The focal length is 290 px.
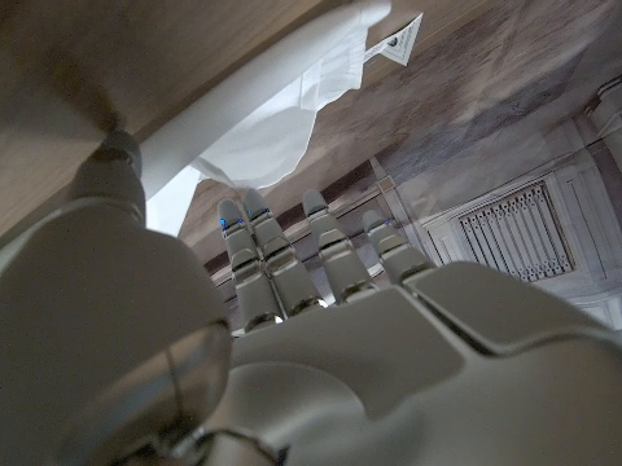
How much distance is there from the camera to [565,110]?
58.1cm

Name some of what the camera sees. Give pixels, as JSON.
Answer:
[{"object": "napkin", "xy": [270, 130]}]

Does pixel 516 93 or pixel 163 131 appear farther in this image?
pixel 516 93

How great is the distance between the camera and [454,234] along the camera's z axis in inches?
25.42

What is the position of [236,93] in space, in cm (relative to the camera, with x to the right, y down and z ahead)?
(-3.6, -6.1, 13.5)

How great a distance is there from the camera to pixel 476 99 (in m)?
0.593

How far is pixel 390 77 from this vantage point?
0.611m

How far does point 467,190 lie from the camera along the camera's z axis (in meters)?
0.616

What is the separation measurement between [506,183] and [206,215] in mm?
640

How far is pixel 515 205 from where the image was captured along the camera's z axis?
2.014 ft

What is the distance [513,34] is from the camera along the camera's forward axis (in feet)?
1.889

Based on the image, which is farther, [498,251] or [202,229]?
[202,229]

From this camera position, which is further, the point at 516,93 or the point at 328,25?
the point at 516,93

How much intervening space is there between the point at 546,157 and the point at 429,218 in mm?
202

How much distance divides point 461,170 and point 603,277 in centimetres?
31.6

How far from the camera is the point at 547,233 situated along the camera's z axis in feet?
2.047

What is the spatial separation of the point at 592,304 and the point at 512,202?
0.808 ft

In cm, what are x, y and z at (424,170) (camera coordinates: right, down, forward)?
(21.6, -11.3, 62.0)
